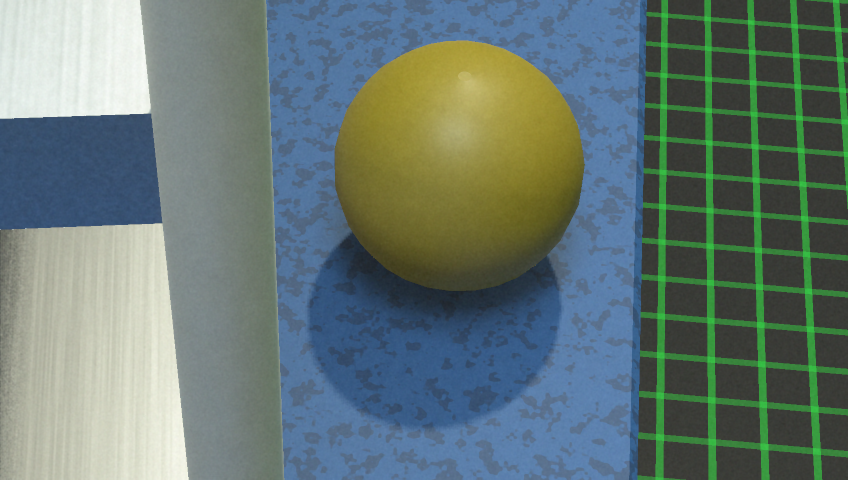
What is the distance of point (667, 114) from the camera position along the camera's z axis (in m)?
1.669

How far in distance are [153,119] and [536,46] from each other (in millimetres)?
327

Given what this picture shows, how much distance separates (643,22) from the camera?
52.9cm

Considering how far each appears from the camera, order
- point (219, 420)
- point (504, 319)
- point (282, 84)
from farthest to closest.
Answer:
1. point (282, 84)
2. point (504, 319)
3. point (219, 420)

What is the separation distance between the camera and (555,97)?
0.440m

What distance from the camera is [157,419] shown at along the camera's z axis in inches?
16.42

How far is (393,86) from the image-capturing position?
434mm

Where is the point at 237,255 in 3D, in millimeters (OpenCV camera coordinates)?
(-20, 2, 212)

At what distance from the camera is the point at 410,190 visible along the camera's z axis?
42.6 cm

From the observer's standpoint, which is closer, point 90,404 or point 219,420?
point 219,420

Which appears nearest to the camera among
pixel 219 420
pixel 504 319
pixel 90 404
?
pixel 219 420

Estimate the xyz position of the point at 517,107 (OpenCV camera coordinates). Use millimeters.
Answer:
(20, -29, 429)

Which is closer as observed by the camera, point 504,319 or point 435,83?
point 435,83

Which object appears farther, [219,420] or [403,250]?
[403,250]

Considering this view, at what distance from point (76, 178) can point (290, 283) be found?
25.6cm

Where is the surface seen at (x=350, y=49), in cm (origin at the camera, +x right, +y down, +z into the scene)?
(-1.9, -5.0, 51.7)

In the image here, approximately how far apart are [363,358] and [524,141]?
64 mm

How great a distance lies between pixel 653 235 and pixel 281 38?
3.555 ft

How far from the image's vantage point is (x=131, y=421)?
417mm

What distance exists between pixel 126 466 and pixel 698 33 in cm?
137.9

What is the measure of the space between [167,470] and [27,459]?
2.9cm

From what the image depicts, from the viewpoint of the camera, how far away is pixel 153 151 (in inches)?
8.15

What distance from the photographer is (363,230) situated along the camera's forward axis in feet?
1.445
